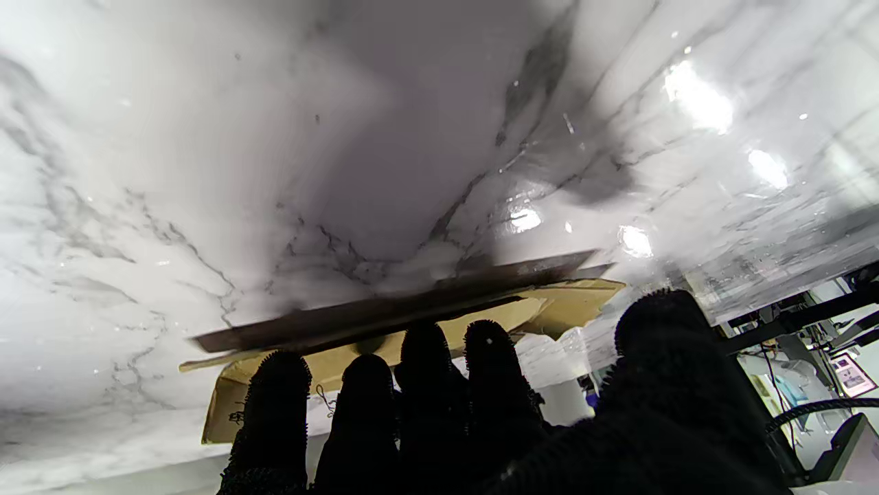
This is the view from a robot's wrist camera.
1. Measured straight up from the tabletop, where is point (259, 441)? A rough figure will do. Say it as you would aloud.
Forty-eight millimetres
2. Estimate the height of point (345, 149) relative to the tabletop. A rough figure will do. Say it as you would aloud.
Zero millimetres
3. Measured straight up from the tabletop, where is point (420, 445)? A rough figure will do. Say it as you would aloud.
Sixty millimetres
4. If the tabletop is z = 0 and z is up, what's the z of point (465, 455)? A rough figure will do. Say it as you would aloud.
Sixty-six millimetres
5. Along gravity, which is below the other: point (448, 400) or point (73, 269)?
Point (73, 269)
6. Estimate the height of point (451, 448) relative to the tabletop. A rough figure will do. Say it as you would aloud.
Sixty-three millimetres
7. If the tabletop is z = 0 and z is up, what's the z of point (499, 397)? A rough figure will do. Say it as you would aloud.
Fifty-four millimetres
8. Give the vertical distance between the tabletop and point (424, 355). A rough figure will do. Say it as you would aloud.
Thirty-three millimetres
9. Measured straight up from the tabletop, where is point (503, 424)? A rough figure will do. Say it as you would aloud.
Sixty-two millimetres
